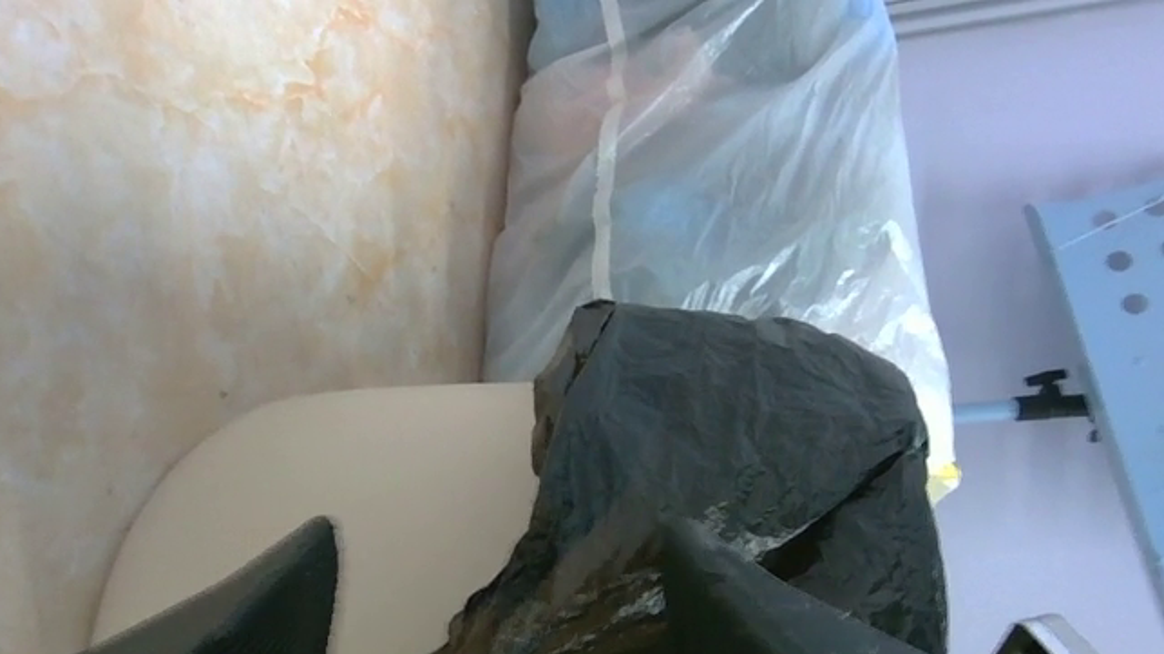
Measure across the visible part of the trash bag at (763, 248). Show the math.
True size ≈ 25.6 cm
Edges: (495, 248), (916, 248)
Apparent size = 916 − 495 = 421 px
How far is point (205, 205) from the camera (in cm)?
30.6
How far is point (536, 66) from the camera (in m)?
0.530
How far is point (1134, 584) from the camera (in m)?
0.778
